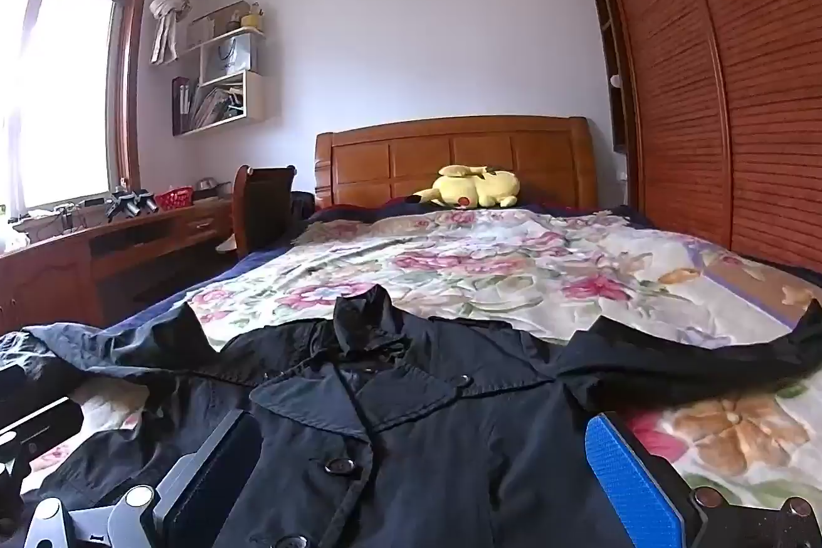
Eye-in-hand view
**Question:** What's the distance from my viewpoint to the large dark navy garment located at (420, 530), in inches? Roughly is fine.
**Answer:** 8 inches.

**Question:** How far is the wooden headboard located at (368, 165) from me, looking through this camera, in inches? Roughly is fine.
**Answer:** 72 inches.

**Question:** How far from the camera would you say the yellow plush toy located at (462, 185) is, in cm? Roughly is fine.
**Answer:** 160 centimetres.

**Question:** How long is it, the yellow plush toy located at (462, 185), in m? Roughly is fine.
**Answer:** 0.36 metres.

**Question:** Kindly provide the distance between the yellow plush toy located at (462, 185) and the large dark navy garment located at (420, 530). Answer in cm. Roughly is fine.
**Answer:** 155 centimetres.

